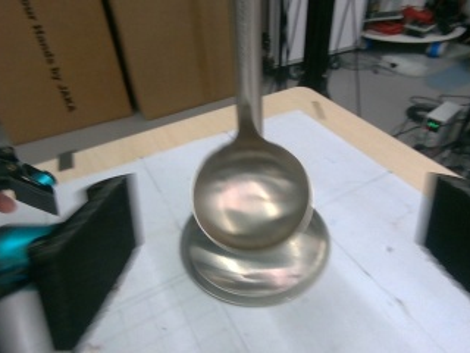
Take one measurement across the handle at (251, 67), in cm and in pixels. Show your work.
Physical span: about 1.7 cm
Opposite edges: (237, 67), (261, 67)
Span in pixels = 261 - 237 = 24 px
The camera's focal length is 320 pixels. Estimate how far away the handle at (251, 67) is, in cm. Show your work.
Distance from the camera = focal length * physical span / span in pixels = 320 * 1.7 / 24 = 22.7 cm
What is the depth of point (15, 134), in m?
1.608
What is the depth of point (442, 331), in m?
0.242
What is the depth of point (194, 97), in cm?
187.1
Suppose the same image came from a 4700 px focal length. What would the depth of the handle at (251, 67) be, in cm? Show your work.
Distance from the camera = focal length * physical span / span in pixels = 4700 * 1.7 / 24 = 332.9 cm
